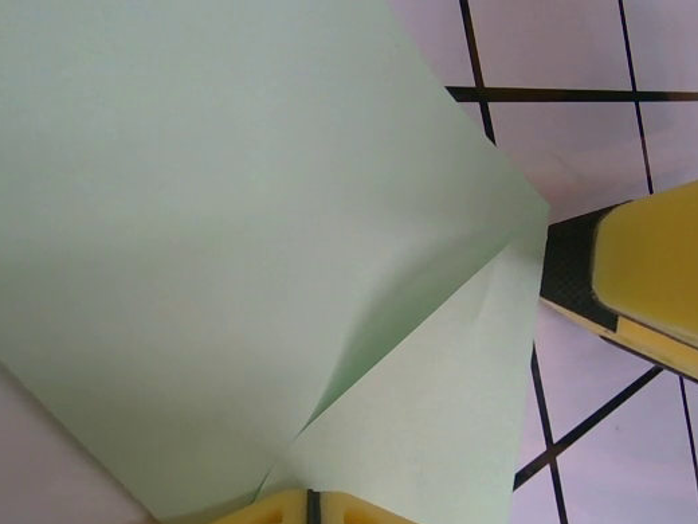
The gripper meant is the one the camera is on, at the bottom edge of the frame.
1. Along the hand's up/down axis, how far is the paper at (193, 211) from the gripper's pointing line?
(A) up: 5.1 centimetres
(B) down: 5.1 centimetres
A
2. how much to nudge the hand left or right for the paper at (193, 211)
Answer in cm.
left: 2.0 centimetres
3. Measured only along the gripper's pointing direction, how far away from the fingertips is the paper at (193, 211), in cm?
1.7 centimetres
